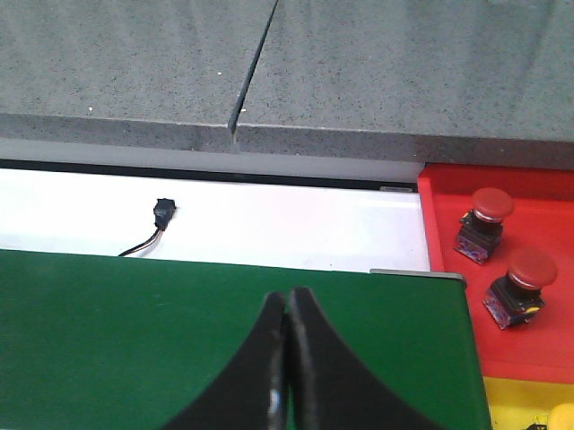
I want to know how far pixel (308, 230) is from the camera.
A. 50 cm
B. 102 cm
A. 50 cm

I want to know how far pixel (337, 192) is from the camera.
A. 54 cm
B. 28 cm
A. 54 cm

I want to know how far pixel (114, 384) is from the camera.
A. 32 cm
B. 22 cm
A. 32 cm

I want to know how far pixel (424, 392) is from the camera.
A. 3 cm
B. 7 cm
C. 31 cm
D. 14 cm
C. 31 cm

I want to know how far pixel (344, 75) is from the camera.
A. 28 cm
B. 39 cm
C. 55 cm
C. 55 cm

I want to know how far pixel (225, 95) is from the camera.
A. 53 cm
B. 110 cm
C. 12 cm
D. 25 cm
A. 53 cm

Pixel (268, 151): less than 24 cm from camera?
A. Yes
B. No
B. No

